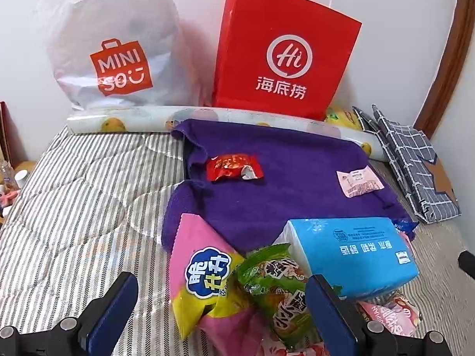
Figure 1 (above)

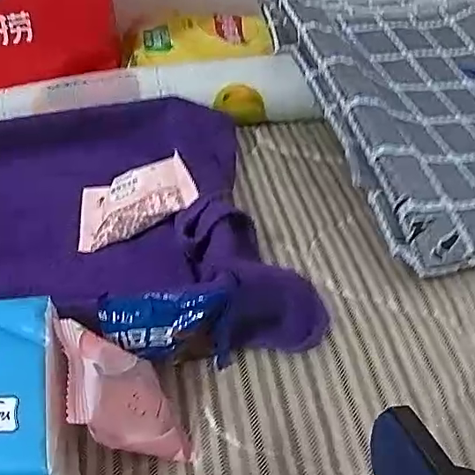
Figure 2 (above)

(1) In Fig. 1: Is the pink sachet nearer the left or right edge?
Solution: Right.
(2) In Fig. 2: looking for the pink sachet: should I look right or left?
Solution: Left.
